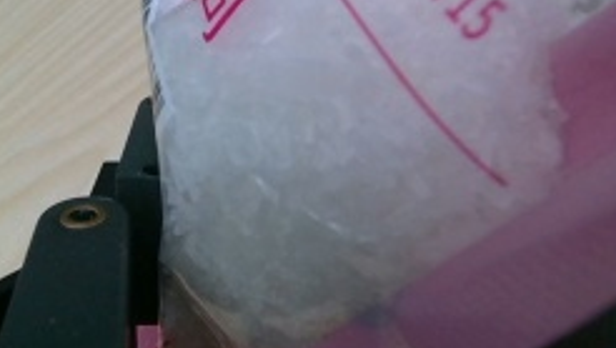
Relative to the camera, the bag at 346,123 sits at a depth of 2.6 inches.
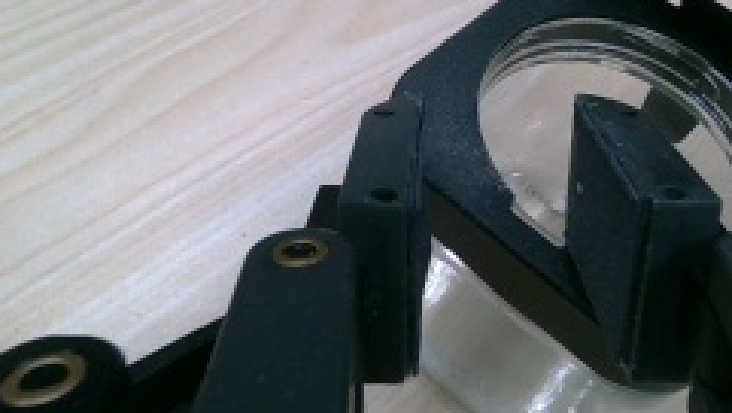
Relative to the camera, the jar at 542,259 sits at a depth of 3.6 inches.
